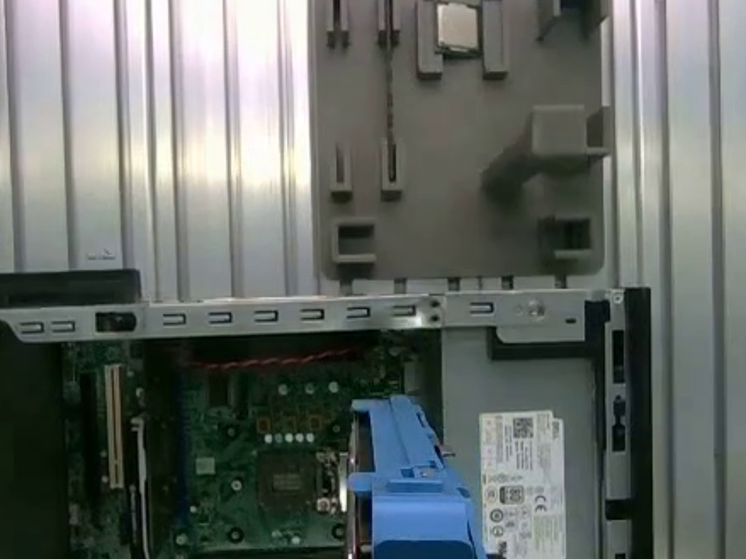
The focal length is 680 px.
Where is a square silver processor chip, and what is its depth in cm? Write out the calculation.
Pixel: (456, 19)
Endpoints: (457, 4), (457, 55)
Apparent size = 55 − 4 = 51 px
Real size ≈ 3.7 cm
Distance from the camera = focal length × real size ÷ apparent size = 680 × 3.7 ÷ 51 = 49.3 cm
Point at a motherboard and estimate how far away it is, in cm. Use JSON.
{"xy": [206, 447], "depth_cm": 48.3}
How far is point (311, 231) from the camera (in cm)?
49.3
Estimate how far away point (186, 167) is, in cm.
49.0
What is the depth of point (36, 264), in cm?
48.9
